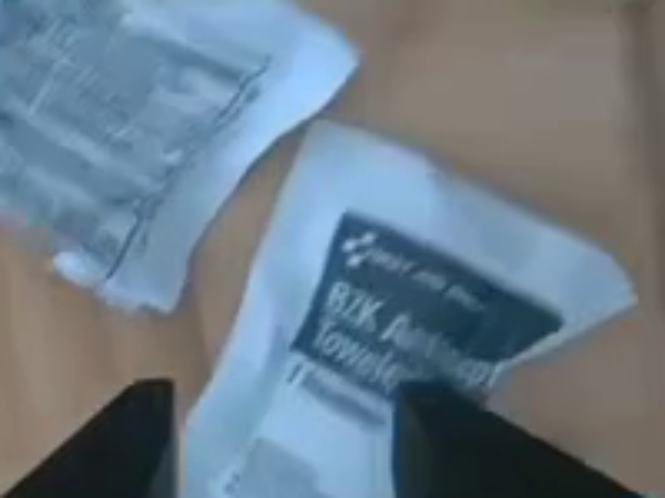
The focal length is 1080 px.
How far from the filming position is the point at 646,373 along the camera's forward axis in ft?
0.481

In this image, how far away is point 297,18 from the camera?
0.446 ft

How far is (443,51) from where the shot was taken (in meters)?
0.140

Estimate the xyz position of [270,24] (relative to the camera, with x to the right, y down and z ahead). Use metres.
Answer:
(-0.008, -0.028, 0.136)

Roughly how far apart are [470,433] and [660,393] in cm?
6.2

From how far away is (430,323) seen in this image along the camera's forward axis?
143 mm

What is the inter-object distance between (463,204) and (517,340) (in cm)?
1.9

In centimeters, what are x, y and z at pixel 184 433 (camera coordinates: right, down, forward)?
(-2.1, 2.5, 14.6)

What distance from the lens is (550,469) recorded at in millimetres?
86

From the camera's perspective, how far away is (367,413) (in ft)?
0.475

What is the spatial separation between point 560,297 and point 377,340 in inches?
0.95

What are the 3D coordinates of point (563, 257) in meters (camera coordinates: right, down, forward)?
(0.029, 0.001, 0.143)

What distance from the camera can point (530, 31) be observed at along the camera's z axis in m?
0.140

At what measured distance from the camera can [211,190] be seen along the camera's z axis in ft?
0.458

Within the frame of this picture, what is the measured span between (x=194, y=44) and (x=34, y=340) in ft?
0.150

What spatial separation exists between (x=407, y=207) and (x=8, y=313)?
56 mm

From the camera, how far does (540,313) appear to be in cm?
14.4

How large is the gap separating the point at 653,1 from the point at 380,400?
0.061 metres
